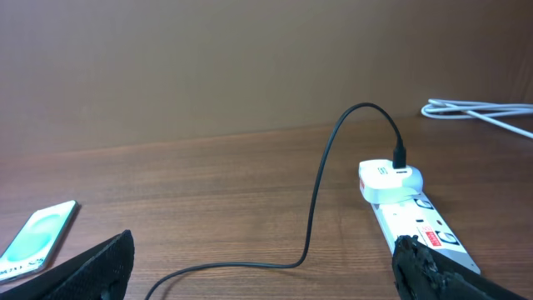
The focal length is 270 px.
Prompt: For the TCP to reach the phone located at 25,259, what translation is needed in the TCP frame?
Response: Left: 313 mm, then down: 205 mm, then forward: 184 mm.

